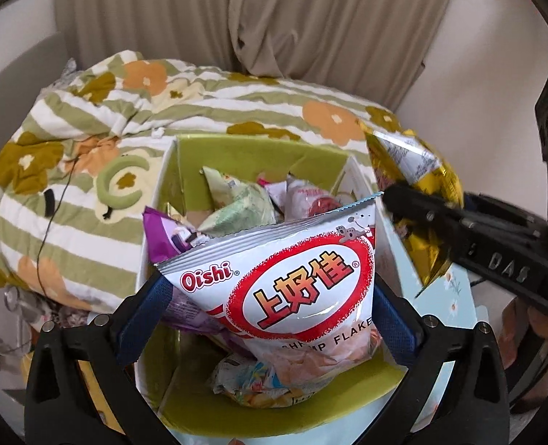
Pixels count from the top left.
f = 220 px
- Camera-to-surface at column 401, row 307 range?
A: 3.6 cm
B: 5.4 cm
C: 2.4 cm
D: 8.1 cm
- D
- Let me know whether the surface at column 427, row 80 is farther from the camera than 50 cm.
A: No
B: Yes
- B
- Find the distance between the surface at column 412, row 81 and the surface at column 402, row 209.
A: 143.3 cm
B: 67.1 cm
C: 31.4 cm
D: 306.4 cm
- A
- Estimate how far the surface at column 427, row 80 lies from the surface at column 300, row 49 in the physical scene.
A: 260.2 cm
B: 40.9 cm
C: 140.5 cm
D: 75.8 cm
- D
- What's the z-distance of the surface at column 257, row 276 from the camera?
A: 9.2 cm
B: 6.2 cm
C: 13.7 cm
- A
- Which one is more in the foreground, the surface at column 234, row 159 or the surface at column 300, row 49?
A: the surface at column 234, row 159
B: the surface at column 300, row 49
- A
